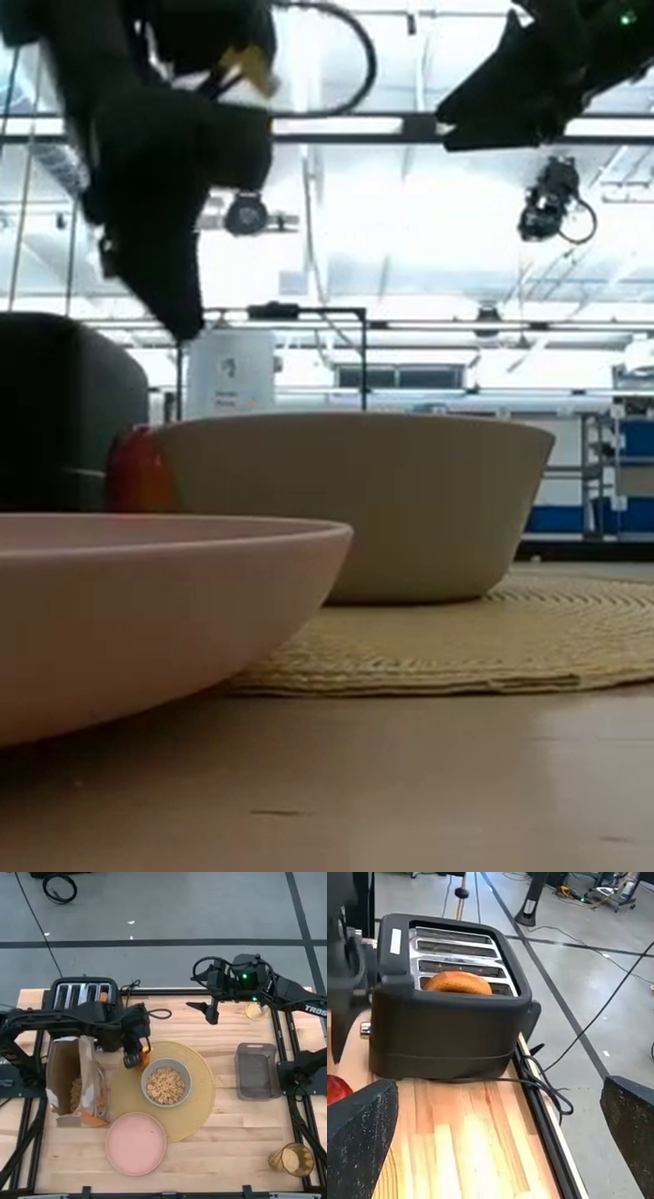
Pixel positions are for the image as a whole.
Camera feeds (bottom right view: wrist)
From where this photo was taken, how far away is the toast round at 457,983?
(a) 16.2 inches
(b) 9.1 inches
a
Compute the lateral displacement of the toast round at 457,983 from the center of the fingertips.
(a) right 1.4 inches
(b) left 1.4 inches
b
